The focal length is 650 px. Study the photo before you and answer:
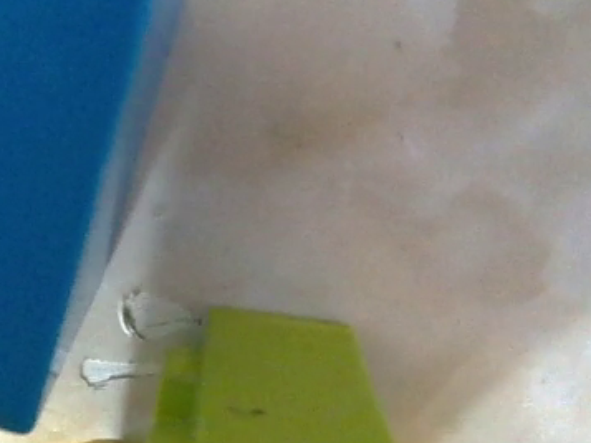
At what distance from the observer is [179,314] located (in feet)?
0.276

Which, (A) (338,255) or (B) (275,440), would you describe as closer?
(B) (275,440)

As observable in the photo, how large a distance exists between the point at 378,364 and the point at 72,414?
0.140ft

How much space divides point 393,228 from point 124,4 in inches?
1.94

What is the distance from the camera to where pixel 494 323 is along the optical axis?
88 millimetres

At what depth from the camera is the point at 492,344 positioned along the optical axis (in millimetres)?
89

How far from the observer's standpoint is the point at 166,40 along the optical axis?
6.8 centimetres

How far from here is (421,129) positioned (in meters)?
0.079

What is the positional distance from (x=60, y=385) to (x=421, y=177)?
55 millimetres

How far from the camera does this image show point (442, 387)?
0.298 ft

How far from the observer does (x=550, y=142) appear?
0.267ft

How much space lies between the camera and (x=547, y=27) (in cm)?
7.7

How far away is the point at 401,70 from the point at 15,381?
53mm

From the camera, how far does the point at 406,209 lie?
0.270 ft

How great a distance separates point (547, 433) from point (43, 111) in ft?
0.269

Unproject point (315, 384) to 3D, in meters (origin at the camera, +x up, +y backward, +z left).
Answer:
(-0.018, -0.071, -0.002)

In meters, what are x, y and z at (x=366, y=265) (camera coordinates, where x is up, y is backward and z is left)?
(-0.006, -0.084, -0.009)

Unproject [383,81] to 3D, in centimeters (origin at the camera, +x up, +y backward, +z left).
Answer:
(1.6, -7.7, -1.0)

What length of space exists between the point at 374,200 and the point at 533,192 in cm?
1.9

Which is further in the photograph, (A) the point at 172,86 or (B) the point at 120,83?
(A) the point at 172,86
